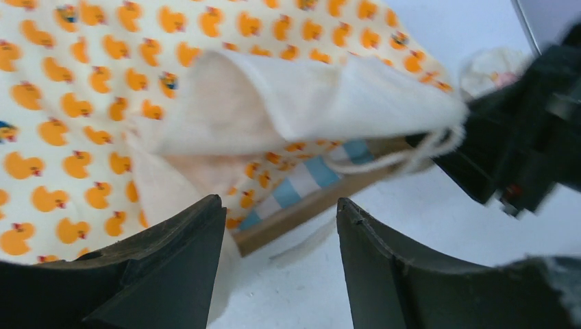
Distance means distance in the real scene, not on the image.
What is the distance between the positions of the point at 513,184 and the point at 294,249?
0.762 ft

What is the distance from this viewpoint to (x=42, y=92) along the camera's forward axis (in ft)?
0.58

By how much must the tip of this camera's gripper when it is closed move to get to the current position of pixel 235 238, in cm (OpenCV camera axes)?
(-3.4, 3.5, 7.0)

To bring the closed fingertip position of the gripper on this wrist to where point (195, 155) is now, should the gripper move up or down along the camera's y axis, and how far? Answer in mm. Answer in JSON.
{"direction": "up", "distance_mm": 26}

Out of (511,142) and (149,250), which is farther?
(511,142)

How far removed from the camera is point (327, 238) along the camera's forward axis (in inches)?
14.18

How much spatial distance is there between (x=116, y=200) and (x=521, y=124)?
238mm

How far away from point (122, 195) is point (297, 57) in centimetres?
15.9

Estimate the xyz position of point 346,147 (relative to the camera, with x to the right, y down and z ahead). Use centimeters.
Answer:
(5.0, -1.8, 25.8)

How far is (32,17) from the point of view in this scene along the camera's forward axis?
0.17 metres

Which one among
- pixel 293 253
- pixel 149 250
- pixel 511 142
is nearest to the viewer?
pixel 149 250

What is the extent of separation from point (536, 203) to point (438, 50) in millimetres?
352

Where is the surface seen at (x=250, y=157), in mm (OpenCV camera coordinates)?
(-29, -8, 224)

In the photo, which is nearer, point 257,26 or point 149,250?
point 149,250

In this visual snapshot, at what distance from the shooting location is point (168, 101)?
0.20 metres

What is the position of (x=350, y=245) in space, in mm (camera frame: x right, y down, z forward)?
(24, 30, 115)

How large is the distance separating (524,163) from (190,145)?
197 mm

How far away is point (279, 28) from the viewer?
0.22 metres

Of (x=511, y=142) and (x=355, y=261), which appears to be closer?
(x=355, y=261)

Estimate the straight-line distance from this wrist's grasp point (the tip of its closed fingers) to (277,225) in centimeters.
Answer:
8.6

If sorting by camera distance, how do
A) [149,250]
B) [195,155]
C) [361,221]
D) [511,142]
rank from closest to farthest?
[149,250] → [361,221] → [511,142] → [195,155]

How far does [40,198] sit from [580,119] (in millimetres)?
275

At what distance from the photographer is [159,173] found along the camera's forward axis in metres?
0.20

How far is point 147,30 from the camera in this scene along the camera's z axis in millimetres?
200

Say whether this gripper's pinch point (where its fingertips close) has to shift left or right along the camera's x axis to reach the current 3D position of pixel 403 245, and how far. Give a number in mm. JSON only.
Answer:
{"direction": "right", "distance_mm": 38}

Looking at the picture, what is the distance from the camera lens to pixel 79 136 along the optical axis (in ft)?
0.60

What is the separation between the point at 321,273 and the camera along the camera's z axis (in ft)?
1.16
